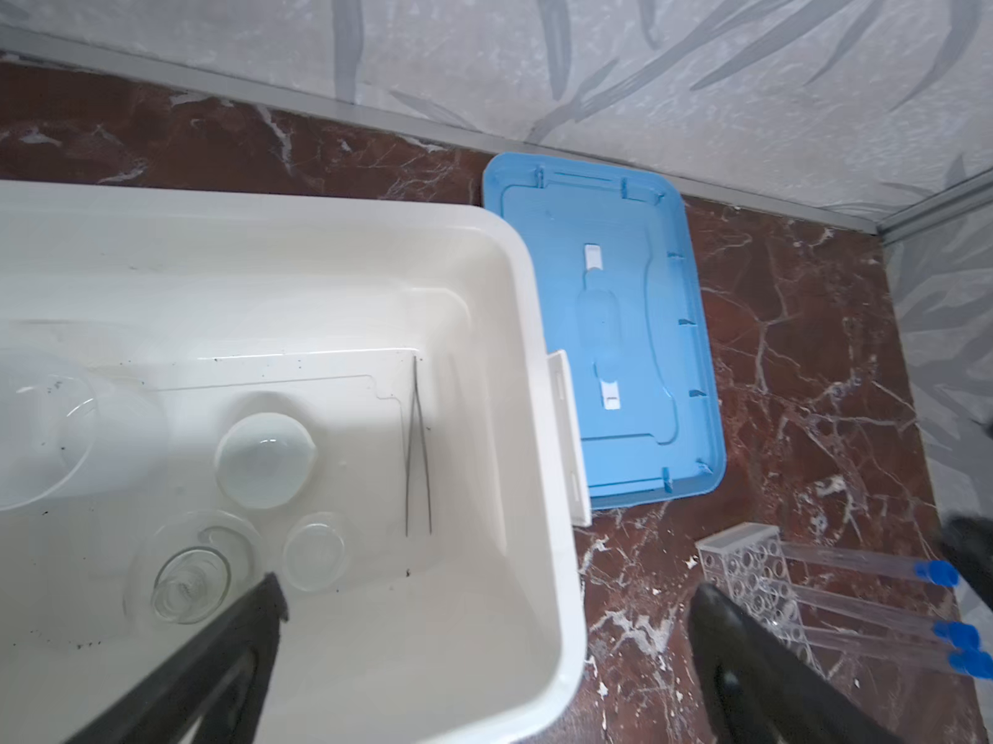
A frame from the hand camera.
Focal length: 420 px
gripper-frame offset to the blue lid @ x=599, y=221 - 5.3 inches right / 0.8 inches up / 16.4 inches forward.
